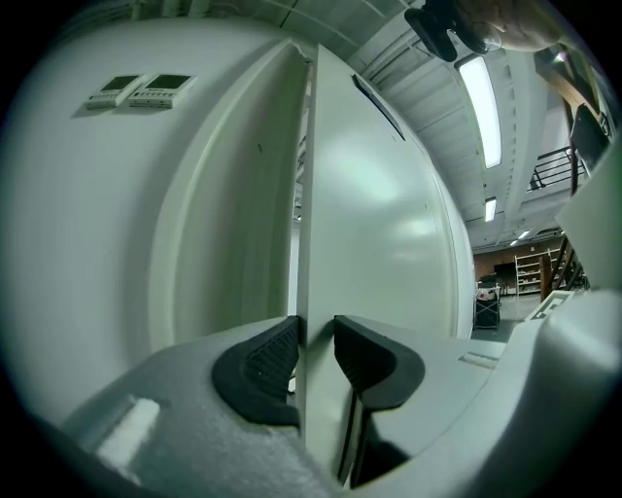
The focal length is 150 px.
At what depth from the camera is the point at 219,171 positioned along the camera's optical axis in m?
0.125

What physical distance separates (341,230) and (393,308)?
0.367 ft

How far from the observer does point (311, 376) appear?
0.321 ft

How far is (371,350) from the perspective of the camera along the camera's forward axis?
0.215 ft

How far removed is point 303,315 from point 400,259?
0.141 m

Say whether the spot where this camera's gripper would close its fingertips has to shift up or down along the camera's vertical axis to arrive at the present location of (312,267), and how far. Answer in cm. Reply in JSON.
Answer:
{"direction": "up", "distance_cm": 3.7}

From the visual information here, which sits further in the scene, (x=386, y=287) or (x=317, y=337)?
(x=386, y=287)

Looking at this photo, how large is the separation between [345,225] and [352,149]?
0.102 meters

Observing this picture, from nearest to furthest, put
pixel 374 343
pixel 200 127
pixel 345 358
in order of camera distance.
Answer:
pixel 374 343, pixel 345 358, pixel 200 127

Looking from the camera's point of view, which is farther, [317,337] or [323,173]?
[323,173]

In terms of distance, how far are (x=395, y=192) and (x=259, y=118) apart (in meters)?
0.221

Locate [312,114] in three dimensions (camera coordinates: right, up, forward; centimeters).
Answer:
(0.1, 15.6, 13.9)

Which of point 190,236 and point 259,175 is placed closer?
point 190,236

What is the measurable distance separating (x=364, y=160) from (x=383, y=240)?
0.104 m

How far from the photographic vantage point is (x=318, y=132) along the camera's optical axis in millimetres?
133

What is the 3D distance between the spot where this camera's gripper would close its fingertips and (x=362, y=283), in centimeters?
4.9

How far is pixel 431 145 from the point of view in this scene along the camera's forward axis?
1047 mm

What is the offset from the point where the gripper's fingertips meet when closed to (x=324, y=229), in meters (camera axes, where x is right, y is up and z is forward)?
(0.002, 0.068, 0.009)

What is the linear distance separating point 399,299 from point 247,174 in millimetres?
226

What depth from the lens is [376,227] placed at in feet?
0.495

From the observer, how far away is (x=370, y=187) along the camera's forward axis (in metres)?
0.158

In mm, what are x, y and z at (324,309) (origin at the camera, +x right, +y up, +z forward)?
(9, -49, 108)

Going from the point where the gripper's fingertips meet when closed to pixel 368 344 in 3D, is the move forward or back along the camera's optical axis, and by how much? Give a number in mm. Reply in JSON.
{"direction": "back", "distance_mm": 42}

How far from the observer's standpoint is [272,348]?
71mm

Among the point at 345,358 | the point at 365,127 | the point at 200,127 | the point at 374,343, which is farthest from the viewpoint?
the point at 365,127

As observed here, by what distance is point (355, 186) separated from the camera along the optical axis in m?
0.144

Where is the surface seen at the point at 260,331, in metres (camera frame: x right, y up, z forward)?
(-0.030, -0.050, 0.077)
